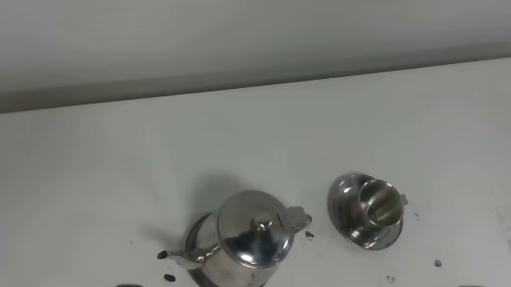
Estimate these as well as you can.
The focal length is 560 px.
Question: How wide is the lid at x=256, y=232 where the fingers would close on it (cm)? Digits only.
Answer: 6.5

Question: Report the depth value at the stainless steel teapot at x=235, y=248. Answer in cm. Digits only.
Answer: 46.9

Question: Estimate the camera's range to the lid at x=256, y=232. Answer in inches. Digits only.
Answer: 18.7

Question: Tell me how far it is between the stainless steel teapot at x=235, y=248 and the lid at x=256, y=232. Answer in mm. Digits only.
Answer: 22

